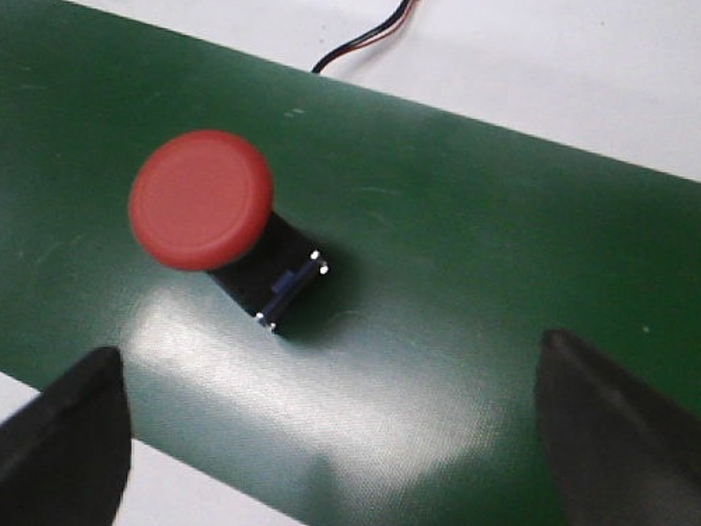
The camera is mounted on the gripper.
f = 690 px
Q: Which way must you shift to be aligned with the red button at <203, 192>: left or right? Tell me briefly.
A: Left!
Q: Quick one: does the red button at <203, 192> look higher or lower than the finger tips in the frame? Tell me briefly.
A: In the frame, the red button at <203, 192> appears higher than the finger tips.
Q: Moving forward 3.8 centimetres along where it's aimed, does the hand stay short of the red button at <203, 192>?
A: yes
